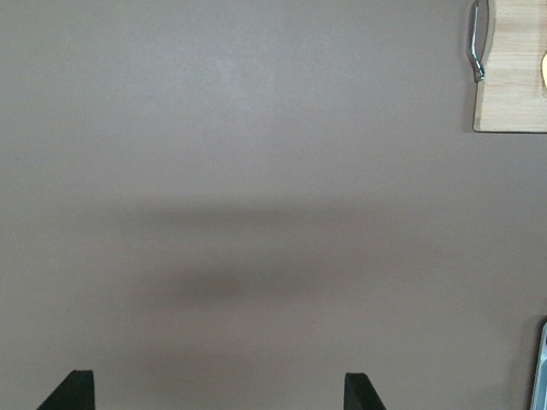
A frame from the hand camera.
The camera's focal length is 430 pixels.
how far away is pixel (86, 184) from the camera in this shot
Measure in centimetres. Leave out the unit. 52.5
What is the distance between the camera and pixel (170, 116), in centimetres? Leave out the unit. 52.1
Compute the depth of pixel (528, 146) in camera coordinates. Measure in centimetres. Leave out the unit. 56.2
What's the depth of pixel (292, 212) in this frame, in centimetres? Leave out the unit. 55.2
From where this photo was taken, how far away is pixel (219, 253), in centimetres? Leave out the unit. 55.3
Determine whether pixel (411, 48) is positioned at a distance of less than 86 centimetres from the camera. yes
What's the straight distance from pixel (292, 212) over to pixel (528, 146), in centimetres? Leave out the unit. 31.3
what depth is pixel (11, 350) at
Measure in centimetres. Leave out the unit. 55.3
